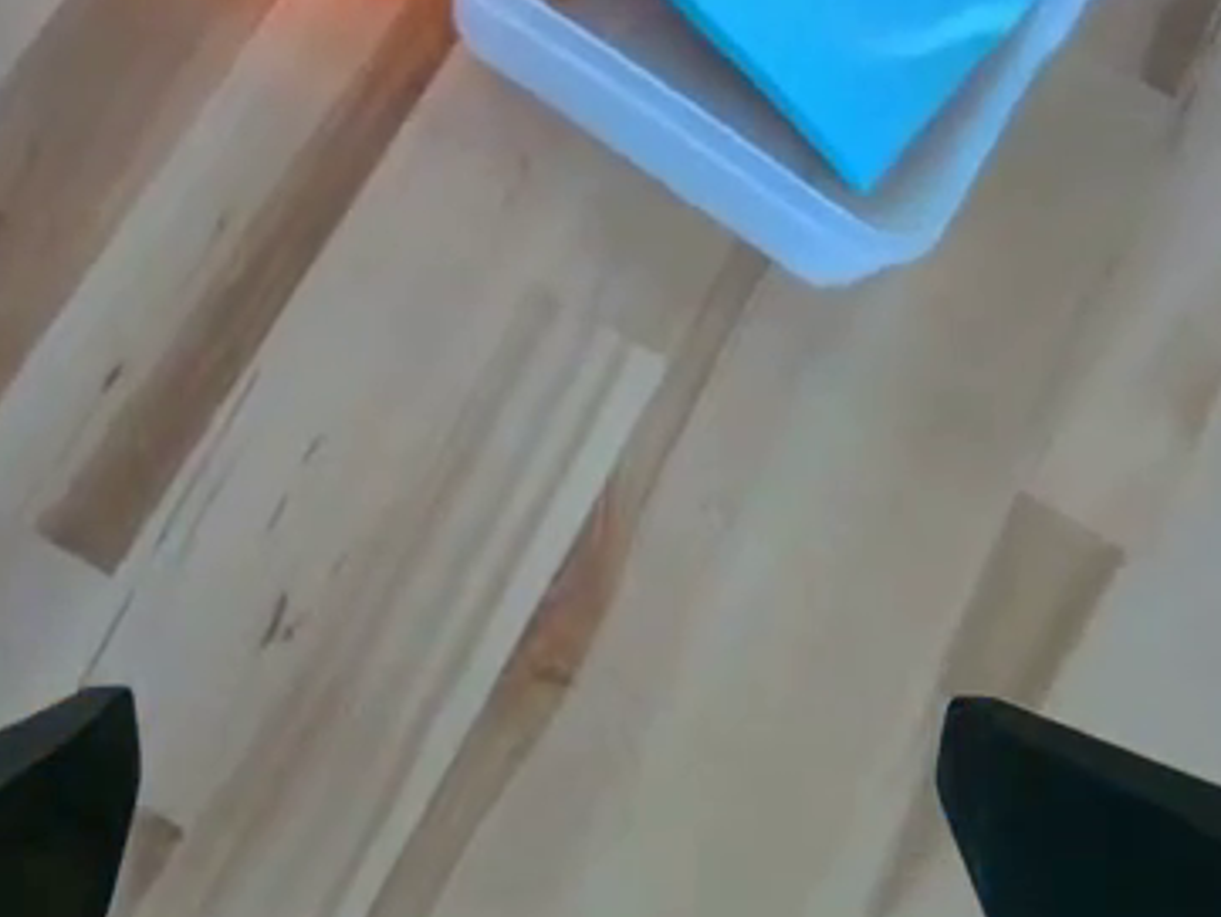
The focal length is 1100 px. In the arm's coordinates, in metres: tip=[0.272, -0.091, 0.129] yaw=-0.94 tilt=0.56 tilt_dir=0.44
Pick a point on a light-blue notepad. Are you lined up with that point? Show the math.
Light-blue notepad: at (854, 25)
Going straight down, the gripper lands at: (434, 765)
Offset right in the image ~ 0.102 m
Offset up in the image ~ 0.182 m
Image right, in the arm's axes = (cos(yaw), sin(yaw)) = (cos(-0.94), sin(-0.94)) = (0.590, -0.808)
Image up, in the arm's axes = (-sin(yaw), cos(yaw)) = (0.808, 0.590)
Move = offset right * image right + offset up * image up = 0.102 * (0.590, -0.808) + 0.182 * (0.808, 0.590) = (0.207, 0.025) m
Goal = tip + move = (0.272, -0.091) + (0.207, 0.025) = (0.479, -0.066) m
Length of the move = sqrt(0.207**2 + 0.025**2) = 0.209 m
Lined up (within 0.02 m)? 0.209 >= 0.02, so no
